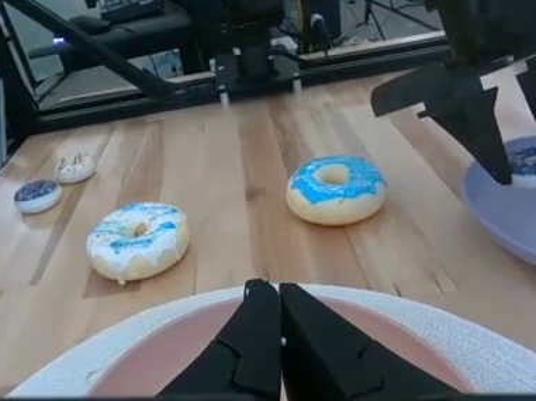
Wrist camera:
Which way across the photo must the cream donut at (137, 244) be dragged so that it reaches the pale blue donut at (318, 190)? Select right or left.
[a] left
[b] right
b

Do you think the cream donut at (137, 244) is narrow enough for the gripper fingers if they open to 40 mm?
[a] Yes
[b] No
b

